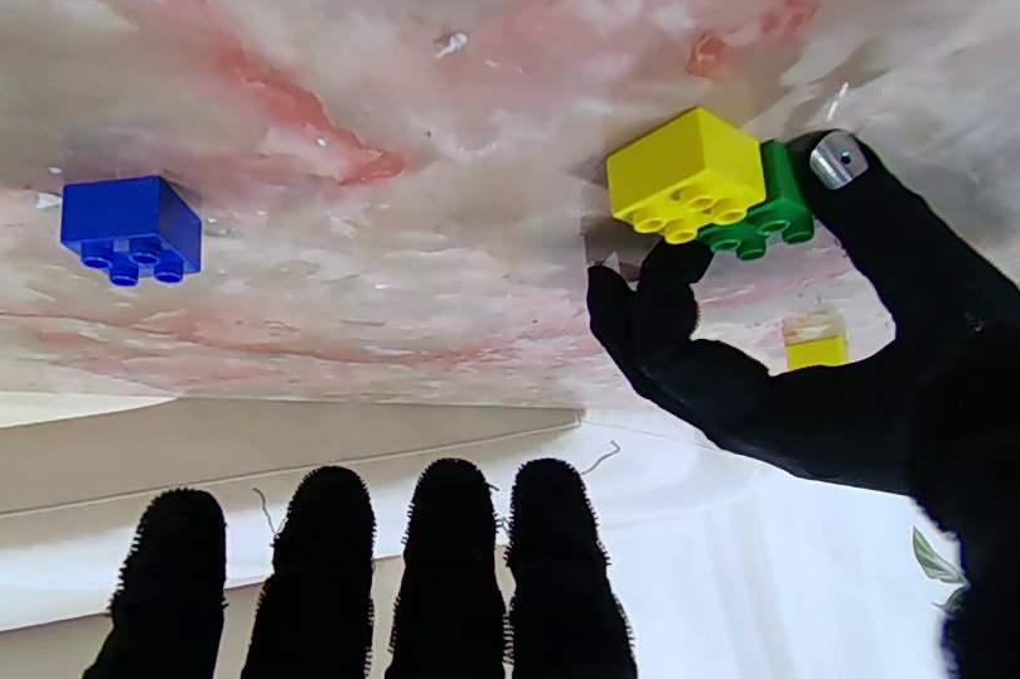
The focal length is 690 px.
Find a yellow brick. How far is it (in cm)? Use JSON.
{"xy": [689, 173], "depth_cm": 18.7}
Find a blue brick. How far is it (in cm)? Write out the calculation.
Position in the image: (134, 229)
Endpoints: (60, 237), (200, 226)
Apparent size = sqrt((200 - 60)^2 + (237 - 226)^2) = 140 px
Actual size: about 4.2 cm
Distance from the camera = focal length * actual size / apparent size = 690 * 4.2 / 140 = 20.7 cm
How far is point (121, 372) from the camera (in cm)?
43.7
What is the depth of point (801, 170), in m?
0.21
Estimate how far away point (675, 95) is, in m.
0.18
